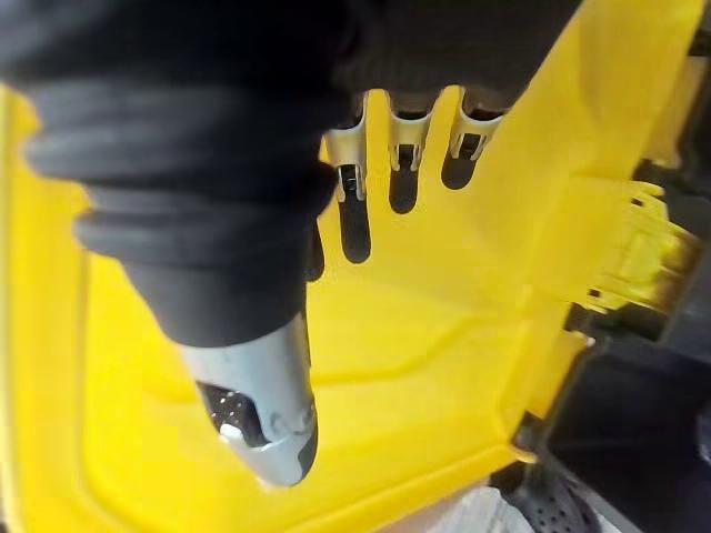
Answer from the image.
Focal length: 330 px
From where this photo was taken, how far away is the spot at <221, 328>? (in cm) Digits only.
6.1

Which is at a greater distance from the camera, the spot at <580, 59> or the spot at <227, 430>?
spot at <580, 59>

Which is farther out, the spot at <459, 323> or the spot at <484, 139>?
spot at <459, 323>

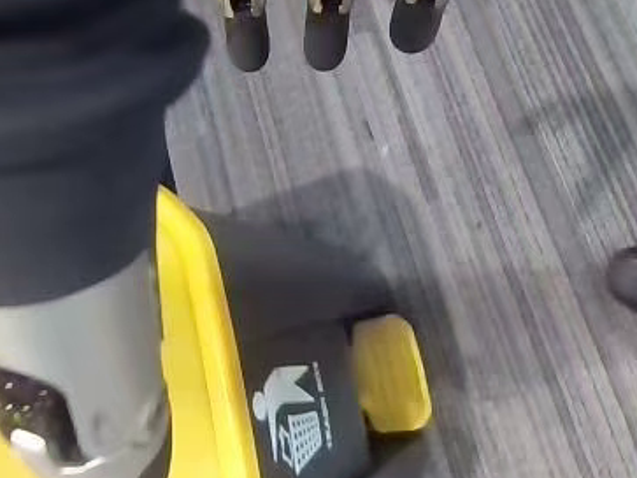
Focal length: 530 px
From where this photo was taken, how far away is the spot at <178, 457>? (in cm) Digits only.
22.3

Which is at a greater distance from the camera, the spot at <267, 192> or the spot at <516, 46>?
spot at <267, 192>

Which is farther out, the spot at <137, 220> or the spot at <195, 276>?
spot at <195, 276>

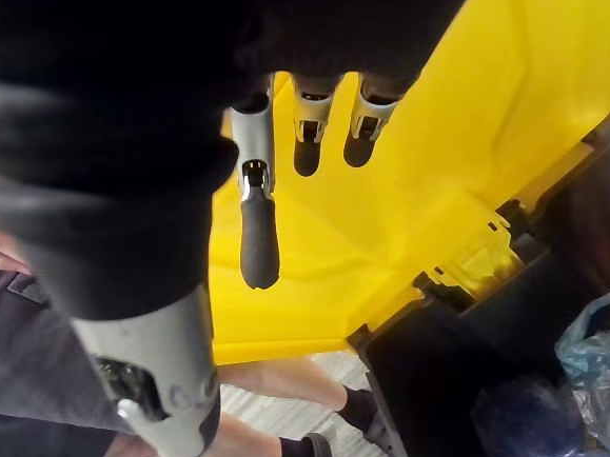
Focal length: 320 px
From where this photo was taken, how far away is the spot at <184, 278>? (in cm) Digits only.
6.3

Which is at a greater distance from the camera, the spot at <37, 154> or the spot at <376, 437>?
spot at <376, 437>

